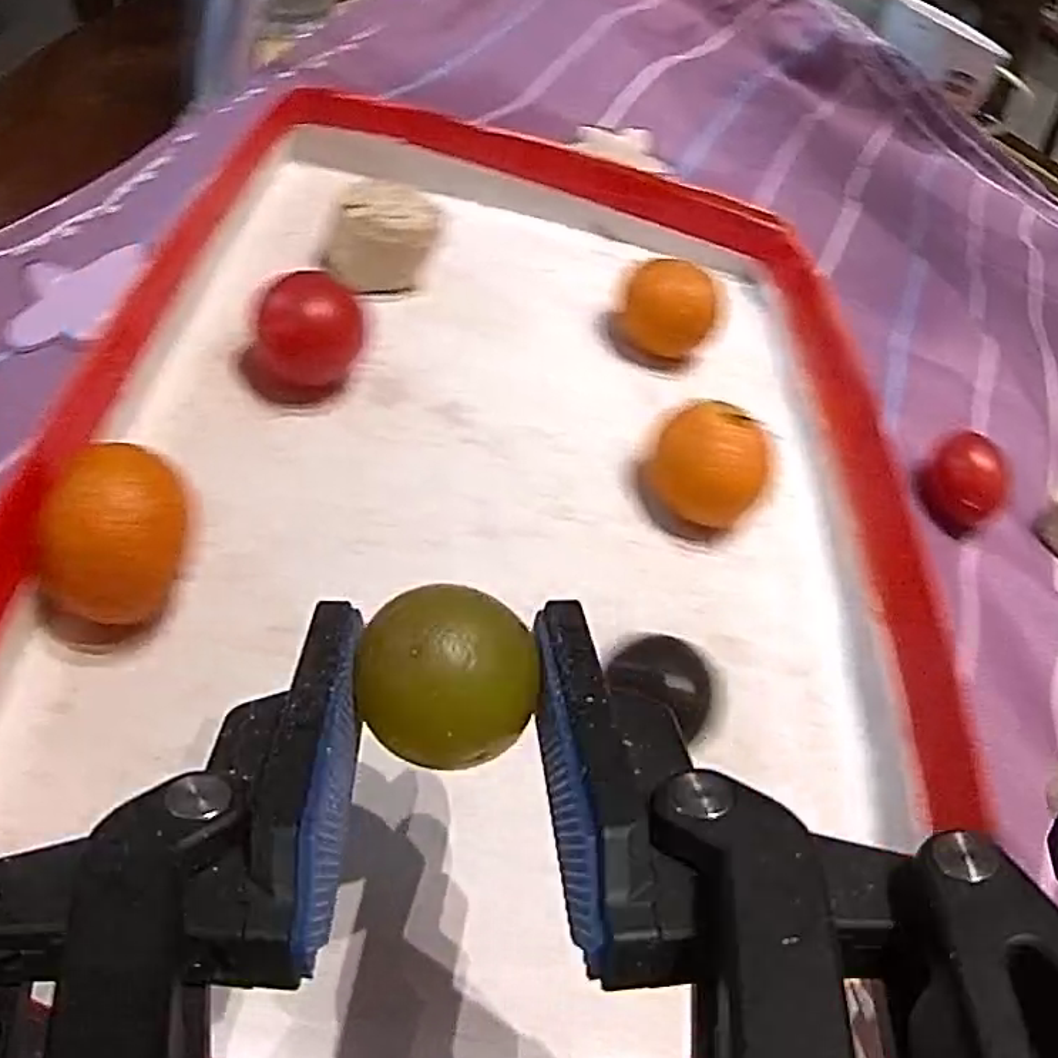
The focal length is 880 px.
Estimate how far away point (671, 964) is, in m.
0.066
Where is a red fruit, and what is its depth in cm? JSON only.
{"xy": [308, 329], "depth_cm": 21.9}
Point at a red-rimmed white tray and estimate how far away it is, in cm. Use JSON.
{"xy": [859, 422], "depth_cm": 24.5}
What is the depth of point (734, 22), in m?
0.527
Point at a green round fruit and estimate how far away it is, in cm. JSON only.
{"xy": [446, 672], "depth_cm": 10.6}
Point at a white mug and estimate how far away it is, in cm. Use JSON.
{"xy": [943, 47], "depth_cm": 51.9}
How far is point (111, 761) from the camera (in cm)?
14.7
